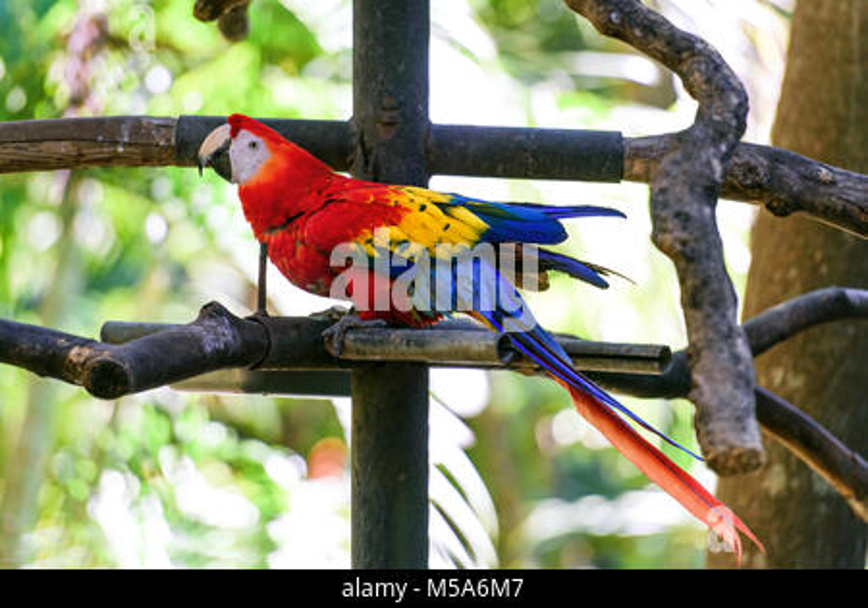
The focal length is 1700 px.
Find the depth of the scarlet macaw. It's 2.01m away.
What's the distance between the scarlet macaw at pixel 446,238 and the surface at 272,336? Around 0.24m.
What's the depth to the surface at 726,379? 1.55m.
hey which is further back, the surface at 716,441 or the surface at 272,336 The surface at 272,336 is further.
What's the camera's distance to the surface at 406,195? Its depth is about 2.04m.
What is the direct line distance between the surface at 406,195 and the surface at 716,441? The distance is about 0.66m.
